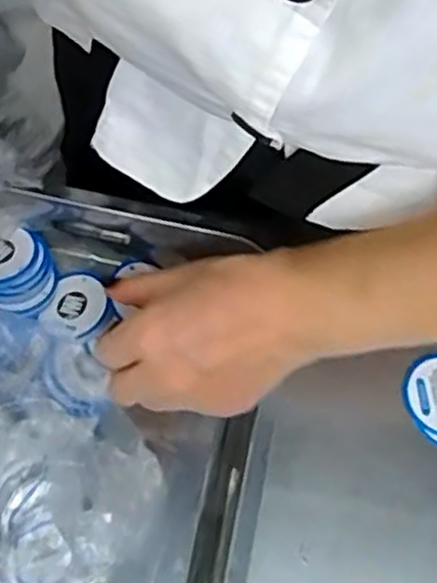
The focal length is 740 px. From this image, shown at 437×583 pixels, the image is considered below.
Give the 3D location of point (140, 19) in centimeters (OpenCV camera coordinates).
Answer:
(-2.4, -8.4, 22.0)

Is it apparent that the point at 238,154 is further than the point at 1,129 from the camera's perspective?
No

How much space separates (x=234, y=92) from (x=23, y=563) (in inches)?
11.41

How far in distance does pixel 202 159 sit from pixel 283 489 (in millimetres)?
203

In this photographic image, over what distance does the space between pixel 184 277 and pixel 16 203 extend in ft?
0.460

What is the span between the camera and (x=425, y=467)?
1.520ft

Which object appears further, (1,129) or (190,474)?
(1,129)

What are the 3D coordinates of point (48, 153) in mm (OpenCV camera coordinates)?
(-201, -163, 854)

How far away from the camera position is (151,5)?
21.4 centimetres

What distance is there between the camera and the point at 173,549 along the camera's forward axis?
1.443 ft

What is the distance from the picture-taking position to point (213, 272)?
1.218 ft

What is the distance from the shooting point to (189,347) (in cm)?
35.9

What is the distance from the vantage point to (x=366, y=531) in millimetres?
453

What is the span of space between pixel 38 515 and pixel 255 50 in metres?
0.287

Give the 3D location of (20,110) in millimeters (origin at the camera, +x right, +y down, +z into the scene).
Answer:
(-239, -218, 860)

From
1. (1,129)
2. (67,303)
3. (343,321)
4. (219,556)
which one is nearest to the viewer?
(343,321)

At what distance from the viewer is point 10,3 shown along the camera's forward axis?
35.63 inches

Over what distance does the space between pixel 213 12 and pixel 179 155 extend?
0.547 ft

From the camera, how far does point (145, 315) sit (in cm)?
36.6

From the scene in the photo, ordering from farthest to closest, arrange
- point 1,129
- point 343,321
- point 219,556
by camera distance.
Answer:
point 1,129 → point 219,556 → point 343,321

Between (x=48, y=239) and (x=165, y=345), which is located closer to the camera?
(x=165, y=345)

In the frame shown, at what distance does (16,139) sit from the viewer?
0.840m

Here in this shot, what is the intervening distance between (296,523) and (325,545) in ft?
0.063
